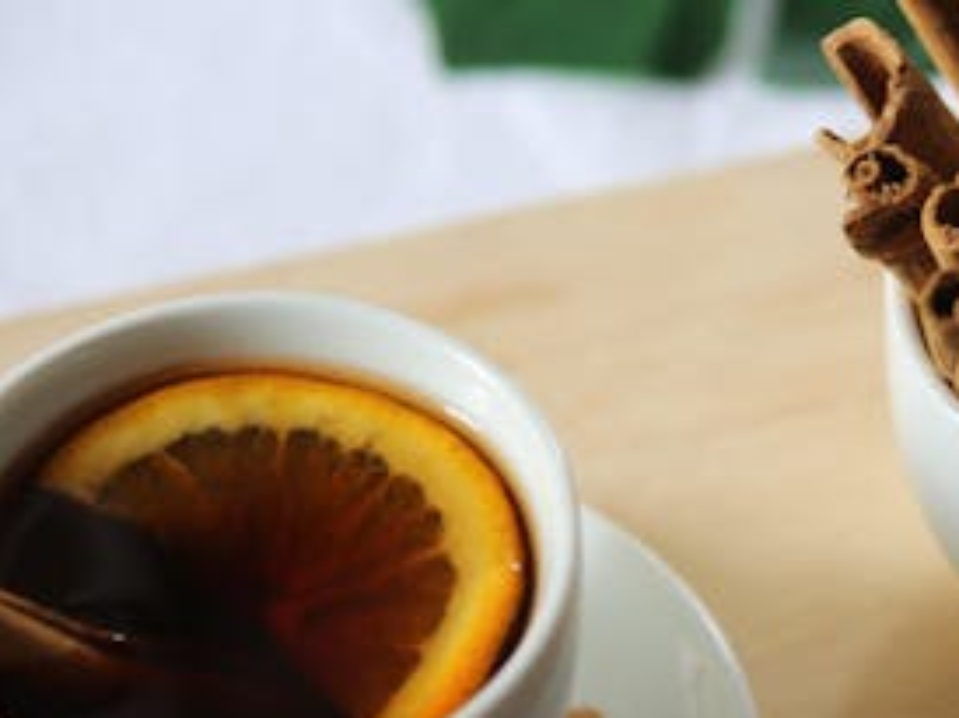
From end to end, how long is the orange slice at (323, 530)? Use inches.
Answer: 2.6
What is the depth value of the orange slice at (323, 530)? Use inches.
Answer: 21.5
